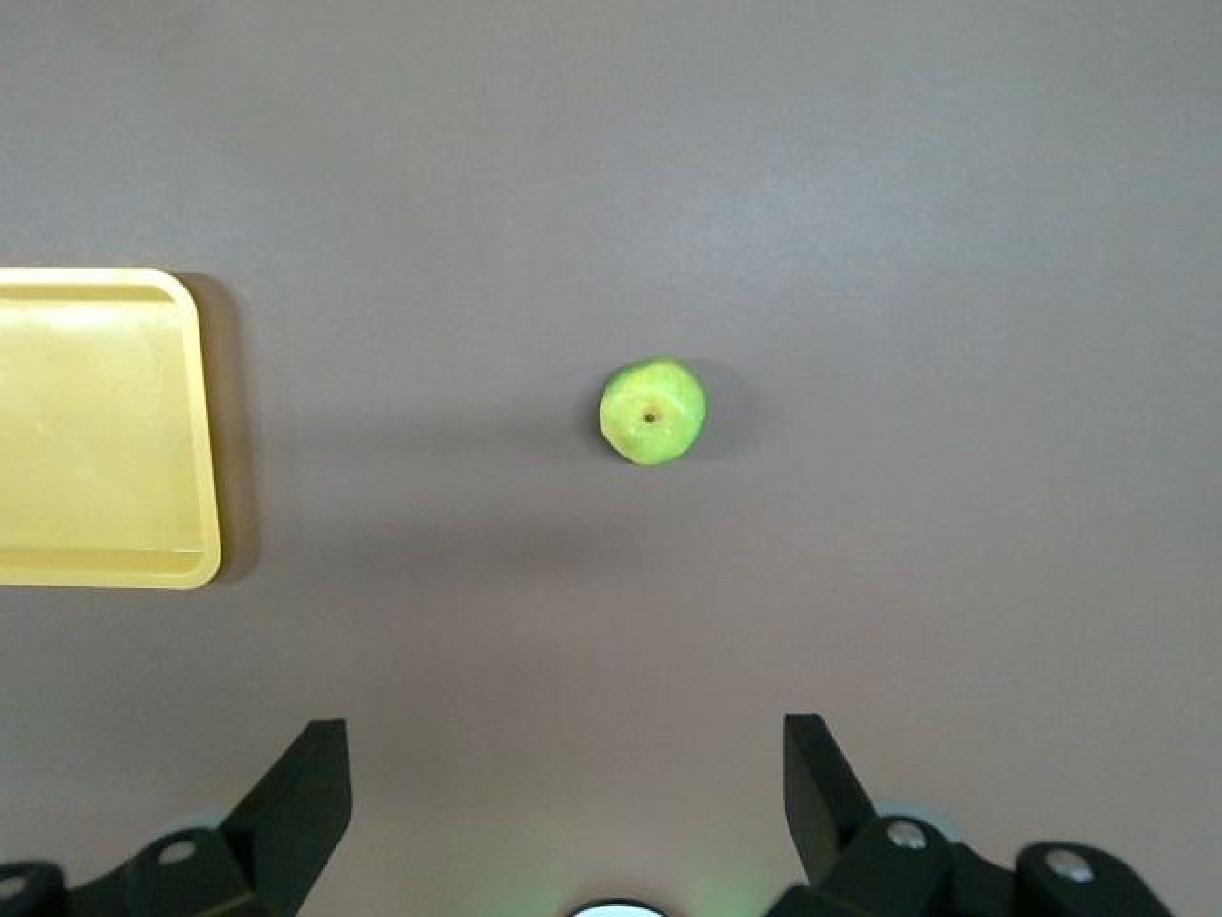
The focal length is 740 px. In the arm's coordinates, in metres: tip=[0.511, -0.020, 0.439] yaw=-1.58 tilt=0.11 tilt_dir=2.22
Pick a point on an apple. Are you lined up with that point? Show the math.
Apple: at (652, 411)
Going straight down, the gripper lands at: (642, 448)
Gap right in the picture ≈ 0.008 m
Gap up in the picture ≈ 0.027 m
Picture right, in the arm's axes = (cos(yaw), sin(yaw)) = (cos(-1.58), sin(-1.58)) = (-0.009, -1.000)
Picture up, in the arm's axes = (-sin(yaw), cos(yaw)) = (1.000, -0.009)
Move = gap right × picture right + gap up × picture up = 0.008 × (-0.009, -1.000) + 0.027 × (1.000, -0.009) = (0.027, -0.008) m
Target = tip + move = (0.511, -0.020) + (0.027, -0.008) = (0.538, -0.028) m
Length of the move = √(0.027² + (-0.008)²) = 0.028 m
Lined up (within 0.02 m)? 0.028 ≥ 0.02, so no
